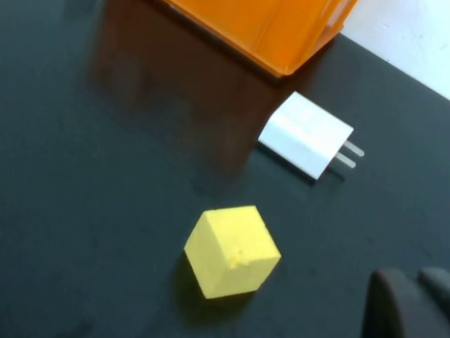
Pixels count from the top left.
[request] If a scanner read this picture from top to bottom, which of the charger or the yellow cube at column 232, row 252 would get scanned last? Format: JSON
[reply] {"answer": "the yellow cube"}
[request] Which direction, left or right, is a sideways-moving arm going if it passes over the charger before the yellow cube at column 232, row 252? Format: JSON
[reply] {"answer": "left"}
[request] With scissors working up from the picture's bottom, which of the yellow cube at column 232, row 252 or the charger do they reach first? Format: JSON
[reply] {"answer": "the yellow cube"}
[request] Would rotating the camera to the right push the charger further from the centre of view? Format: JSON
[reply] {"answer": "no"}
